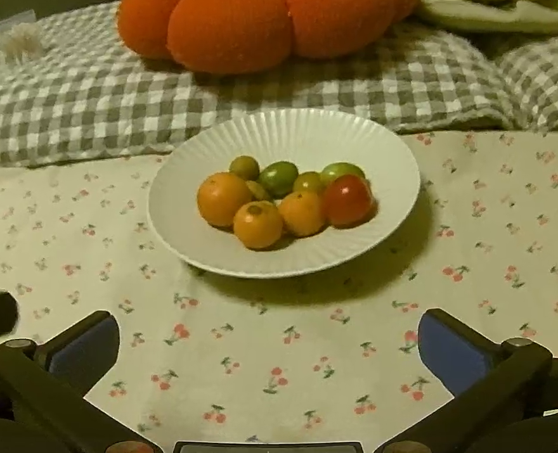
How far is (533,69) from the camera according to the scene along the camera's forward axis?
0.47 metres

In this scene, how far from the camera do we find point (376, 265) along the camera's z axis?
33.0 centimetres

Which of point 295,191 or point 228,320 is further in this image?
point 295,191

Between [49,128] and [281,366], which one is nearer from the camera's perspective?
[281,366]

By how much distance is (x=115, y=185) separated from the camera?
0.45 m

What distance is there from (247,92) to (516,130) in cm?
27.2

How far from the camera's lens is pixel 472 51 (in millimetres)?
506

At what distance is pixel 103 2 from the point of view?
0.86m

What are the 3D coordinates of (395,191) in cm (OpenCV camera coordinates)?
(8.6, -2.6, 34.0)

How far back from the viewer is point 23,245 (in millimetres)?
393

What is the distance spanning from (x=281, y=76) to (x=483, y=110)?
0.21 metres

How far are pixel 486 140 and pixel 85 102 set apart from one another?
416 mm

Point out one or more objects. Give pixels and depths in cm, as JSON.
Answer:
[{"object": "cloth", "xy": [553, 270], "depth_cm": 29.7}, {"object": "oranges", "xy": [224, 199], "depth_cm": 33.9}, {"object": "plate", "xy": [301, 137], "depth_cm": 42.3}]

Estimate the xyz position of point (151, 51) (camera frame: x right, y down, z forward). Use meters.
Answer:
(-0.137, -0.187, 0.472)

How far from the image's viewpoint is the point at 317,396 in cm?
25.7

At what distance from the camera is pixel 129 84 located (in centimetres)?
48.5

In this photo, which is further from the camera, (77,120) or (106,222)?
(77,120)

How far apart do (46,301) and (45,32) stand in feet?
2.16
